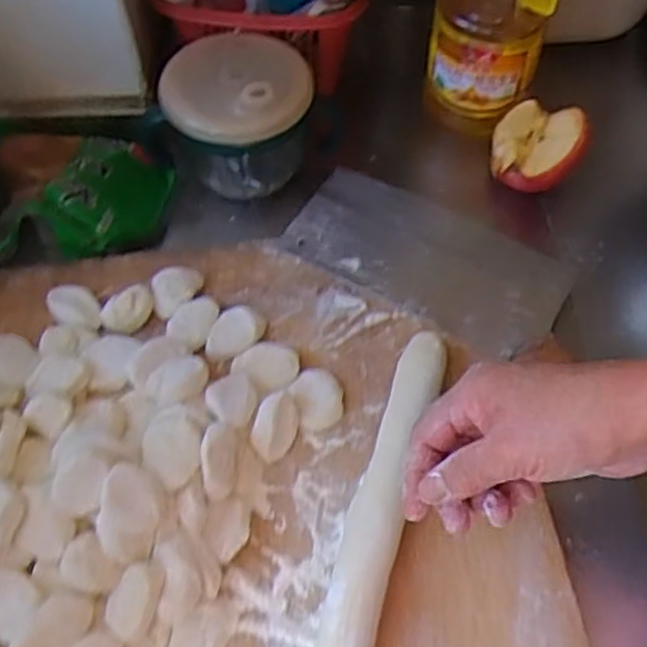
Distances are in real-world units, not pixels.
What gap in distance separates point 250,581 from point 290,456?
7.5cm

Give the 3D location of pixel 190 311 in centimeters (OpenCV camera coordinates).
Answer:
(-8.8, -0.8, 50.2)

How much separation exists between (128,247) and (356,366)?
18.9 cm

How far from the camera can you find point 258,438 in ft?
1.486

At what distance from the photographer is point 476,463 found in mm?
357

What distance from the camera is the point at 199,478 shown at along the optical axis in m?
0.421

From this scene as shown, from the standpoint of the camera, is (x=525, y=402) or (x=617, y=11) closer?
(x=525, y=402)

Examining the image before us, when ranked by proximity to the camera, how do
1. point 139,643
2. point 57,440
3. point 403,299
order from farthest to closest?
point 403,299
point 57,440
point 139,643

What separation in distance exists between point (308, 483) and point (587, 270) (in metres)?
0.263

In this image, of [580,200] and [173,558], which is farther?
[580,200]

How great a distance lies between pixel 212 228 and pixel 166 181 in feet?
0.162

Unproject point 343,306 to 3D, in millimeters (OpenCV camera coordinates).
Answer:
(14, -12, 516)

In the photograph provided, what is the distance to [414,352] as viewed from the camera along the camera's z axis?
0.483 meters

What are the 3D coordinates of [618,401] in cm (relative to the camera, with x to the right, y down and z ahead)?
(13.1, 3.5, 33.0)

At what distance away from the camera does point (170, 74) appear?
0.528 meters

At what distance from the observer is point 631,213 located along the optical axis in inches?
24.76

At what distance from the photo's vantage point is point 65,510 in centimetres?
41.3

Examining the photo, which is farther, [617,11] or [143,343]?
[617,11]

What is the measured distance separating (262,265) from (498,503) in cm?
23.8

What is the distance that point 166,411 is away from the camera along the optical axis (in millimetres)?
441

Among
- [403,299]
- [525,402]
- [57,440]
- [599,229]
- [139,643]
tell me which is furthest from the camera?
[599,229]

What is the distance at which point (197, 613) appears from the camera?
0.402m

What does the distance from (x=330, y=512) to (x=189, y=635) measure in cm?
10.1
